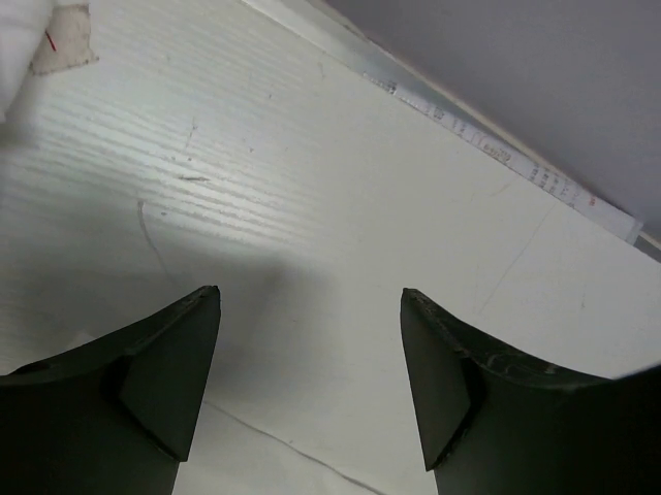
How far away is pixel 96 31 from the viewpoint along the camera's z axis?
156mm

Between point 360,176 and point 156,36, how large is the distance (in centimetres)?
11.5

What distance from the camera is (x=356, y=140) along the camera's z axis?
0.705ft

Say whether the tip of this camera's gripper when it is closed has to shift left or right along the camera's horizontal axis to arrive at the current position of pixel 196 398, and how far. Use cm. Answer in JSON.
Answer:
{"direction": "left", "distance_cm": 3.6}

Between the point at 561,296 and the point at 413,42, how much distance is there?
225 millimetres

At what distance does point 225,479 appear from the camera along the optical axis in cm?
19.9

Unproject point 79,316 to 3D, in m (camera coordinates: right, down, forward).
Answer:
(-0.103, 0.028, 0.163)

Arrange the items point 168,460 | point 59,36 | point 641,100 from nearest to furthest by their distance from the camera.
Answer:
point 168,460, point 59,36, point 641,100

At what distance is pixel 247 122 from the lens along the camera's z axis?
187 millimetres

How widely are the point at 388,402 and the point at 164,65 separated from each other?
0.705 feet

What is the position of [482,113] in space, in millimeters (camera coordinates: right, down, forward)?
(98, -85, 257)

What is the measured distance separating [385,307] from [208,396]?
0.107 meters

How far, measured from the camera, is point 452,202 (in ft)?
0.823

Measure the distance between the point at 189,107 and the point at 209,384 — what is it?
0.417 feet

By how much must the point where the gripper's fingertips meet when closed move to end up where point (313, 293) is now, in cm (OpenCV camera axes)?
(-0.2, 0.7, 6.2)

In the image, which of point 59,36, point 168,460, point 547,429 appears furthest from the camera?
point 59,36

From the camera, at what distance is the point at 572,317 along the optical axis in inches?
12.72

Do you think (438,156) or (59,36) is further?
(438,156)

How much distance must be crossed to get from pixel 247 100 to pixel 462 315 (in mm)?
186

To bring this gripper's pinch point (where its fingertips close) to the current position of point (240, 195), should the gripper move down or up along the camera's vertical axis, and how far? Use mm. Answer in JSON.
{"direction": "up", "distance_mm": 41}

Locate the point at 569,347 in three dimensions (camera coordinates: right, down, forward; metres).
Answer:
(0.196, 0.082, 0.325)

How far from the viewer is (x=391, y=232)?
232 millimetres

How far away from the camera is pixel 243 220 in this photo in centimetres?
19.1

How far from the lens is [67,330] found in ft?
0.528

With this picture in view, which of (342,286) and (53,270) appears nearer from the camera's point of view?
(53,270)

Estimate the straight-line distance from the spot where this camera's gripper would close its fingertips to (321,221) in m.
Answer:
0.068

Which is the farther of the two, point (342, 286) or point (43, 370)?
point (342, 286)
